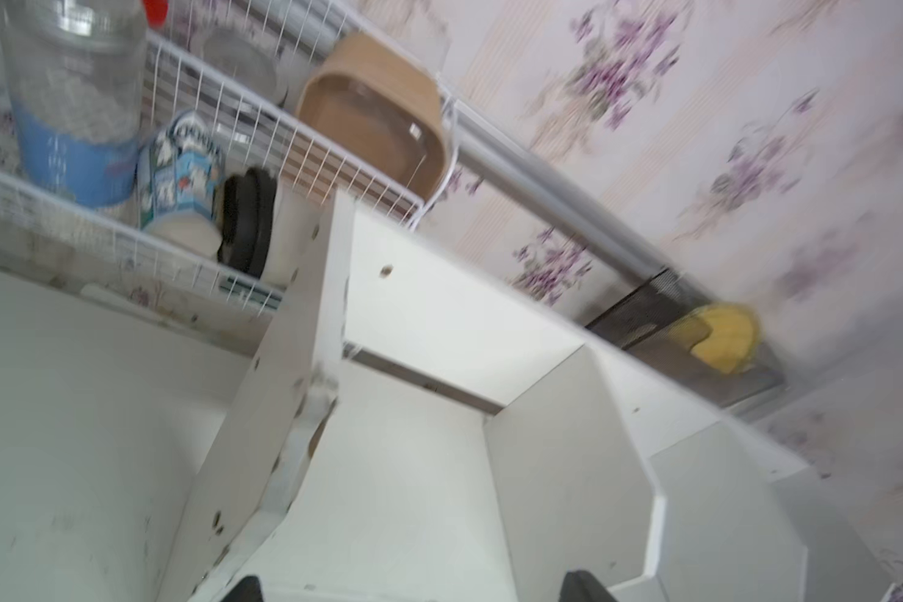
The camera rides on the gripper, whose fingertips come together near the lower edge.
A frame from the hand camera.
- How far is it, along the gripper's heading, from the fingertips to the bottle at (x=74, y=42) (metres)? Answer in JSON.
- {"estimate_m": 0.171}
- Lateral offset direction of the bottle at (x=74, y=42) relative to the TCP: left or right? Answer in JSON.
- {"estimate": "left"}
